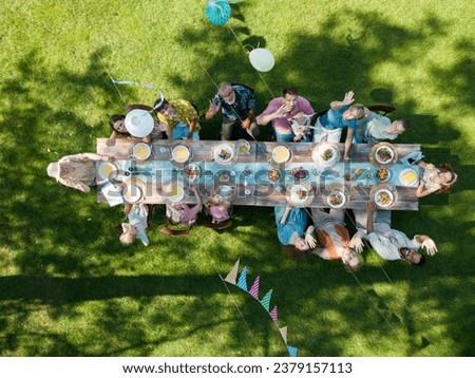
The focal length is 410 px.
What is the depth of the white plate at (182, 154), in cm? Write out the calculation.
Edges: (171, 154), (190, 154)
Real span ≈ 26.5 cm
Span in pixels = 190 − 171 = 19 px
Depth = focal length × real span ÷ span in pixels = 410 × 26.5 ÷ 19 = 571.8 cm
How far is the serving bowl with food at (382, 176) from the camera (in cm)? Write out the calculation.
Edges: (374, 175), (390, 175)
Real span ≈ 20.4 cm
Span in pixels = 390 − 374 = 16 px
Depth = focal length × real span ÷ span in pixels = 410 × 20.4 ÷ 16 = 522.8 cm
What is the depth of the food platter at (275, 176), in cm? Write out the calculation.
Edges: (267, 175), (281, 175)
Real span ≈ 18.0 cm
Span in pixels = 281 − 267 = 14 px
Depth = focal length × real span ÷ span in pixels = 410 × 18.0 ÷ 14 = 527.1 cm
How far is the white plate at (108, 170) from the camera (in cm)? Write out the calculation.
Edges: (97, 170), (118, 170)
Real span ≈ 28.1 cm
Span in pixels = 118 − 97 = 21 px
Depth = focal length × real span ÷ span in pixels = 410 × 28.1 ÷ 21 = 548.6 cm
